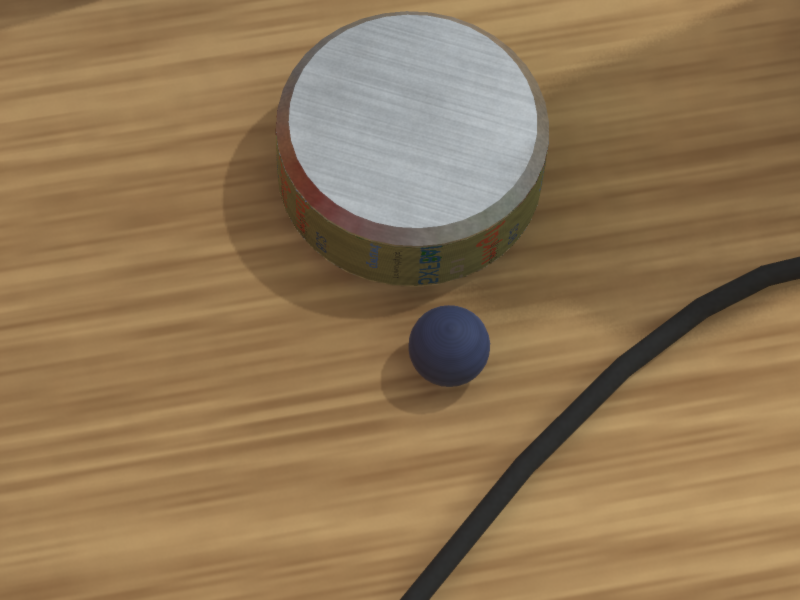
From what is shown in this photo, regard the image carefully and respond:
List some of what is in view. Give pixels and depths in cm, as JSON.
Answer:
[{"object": "can", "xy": [411, 148], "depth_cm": 75.4}]

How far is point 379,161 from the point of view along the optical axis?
75.2 centimetres

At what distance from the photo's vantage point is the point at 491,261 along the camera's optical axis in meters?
0.770

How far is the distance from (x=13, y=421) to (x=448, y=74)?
17.2 centimetres

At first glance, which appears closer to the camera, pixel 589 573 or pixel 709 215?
pixel 589 573

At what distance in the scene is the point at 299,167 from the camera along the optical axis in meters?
0.751

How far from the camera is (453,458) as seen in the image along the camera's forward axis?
74.6cm

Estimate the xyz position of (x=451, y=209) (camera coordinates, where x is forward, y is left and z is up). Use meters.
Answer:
(0.745, -0.016, 0.027)

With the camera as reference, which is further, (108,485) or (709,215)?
(709,215)

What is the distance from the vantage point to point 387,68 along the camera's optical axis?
0.767 metres

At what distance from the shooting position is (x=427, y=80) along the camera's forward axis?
2.512 feet

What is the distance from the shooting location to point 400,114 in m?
0.760

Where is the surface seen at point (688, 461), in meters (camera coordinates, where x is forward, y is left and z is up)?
(0.748, -0.088, -0.049)

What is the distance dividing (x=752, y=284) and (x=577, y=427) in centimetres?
7.4

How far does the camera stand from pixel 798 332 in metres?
0.769

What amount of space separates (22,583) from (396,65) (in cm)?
19.7

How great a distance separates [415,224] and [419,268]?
0.019 meters
